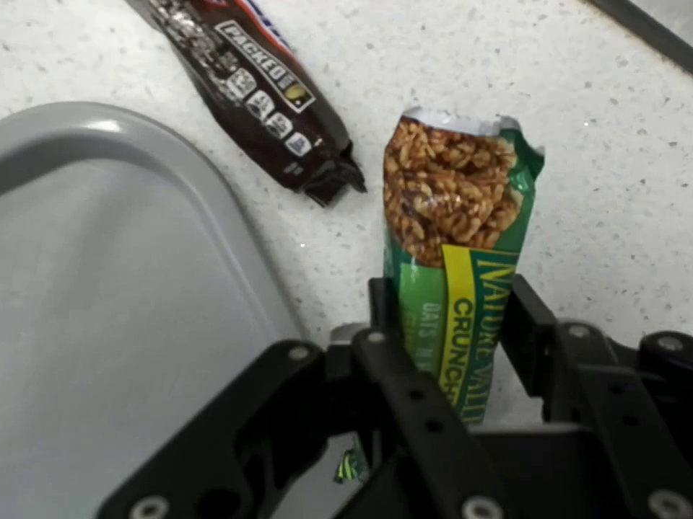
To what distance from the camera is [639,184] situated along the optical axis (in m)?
0.207

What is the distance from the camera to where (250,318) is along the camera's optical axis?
0.218 m

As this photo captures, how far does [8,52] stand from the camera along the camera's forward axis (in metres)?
0.188

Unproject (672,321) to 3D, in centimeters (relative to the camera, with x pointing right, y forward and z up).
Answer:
(13.9, 22.4, -2.6)

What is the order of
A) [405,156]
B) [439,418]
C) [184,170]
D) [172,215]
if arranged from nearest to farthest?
[439,418] < [405,156] < [184,170] < [172,215]

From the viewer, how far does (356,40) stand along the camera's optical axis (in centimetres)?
18.9

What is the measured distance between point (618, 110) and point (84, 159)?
20.1 cm

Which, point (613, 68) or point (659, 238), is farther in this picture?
point (659, 238)

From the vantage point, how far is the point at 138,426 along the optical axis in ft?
0.761

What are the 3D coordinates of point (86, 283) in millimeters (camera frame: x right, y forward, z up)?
(-104, 212, -10)

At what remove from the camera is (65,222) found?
20.5 cm

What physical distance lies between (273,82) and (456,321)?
93 millimetres

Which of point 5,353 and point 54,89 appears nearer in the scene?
point 54,89

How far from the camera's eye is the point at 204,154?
18.5 cm

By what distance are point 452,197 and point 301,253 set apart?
89mm

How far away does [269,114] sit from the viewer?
6.53 inches

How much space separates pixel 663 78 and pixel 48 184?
9.21 inches

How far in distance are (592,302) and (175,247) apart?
17.3 centimetres

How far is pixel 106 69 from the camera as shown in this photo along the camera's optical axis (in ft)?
0.625

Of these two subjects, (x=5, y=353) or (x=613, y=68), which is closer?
(x=613, y=68)

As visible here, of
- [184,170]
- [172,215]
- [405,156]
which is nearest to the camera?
[405,156]

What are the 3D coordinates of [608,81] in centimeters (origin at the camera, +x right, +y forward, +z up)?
(9.8, 19.5, 6.7)

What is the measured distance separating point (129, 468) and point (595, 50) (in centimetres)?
25.9
